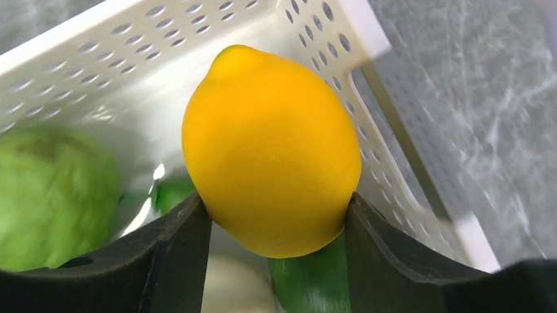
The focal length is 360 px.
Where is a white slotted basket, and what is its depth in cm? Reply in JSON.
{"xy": [104, 76], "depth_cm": 17.1}
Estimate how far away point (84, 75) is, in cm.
15.7
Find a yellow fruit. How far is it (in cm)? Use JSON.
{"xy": [270, 146], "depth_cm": 11.2}
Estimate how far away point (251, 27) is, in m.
0.210
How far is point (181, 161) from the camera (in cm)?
21.2
